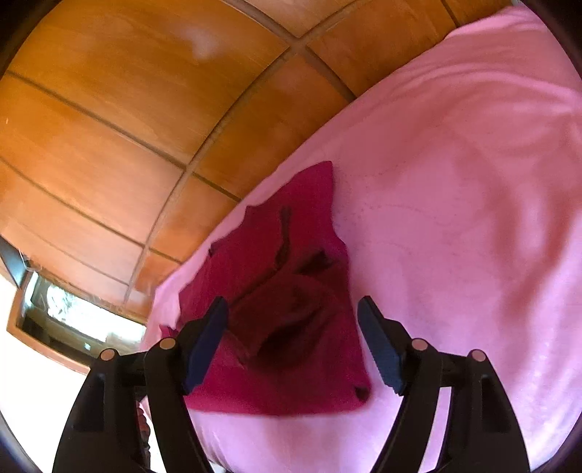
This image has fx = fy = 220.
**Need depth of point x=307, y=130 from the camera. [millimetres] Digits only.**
464

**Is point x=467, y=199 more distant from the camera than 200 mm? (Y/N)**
N

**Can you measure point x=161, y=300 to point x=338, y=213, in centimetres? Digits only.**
85.3

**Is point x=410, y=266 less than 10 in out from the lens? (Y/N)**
Y

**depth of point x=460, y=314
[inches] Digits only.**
4.2

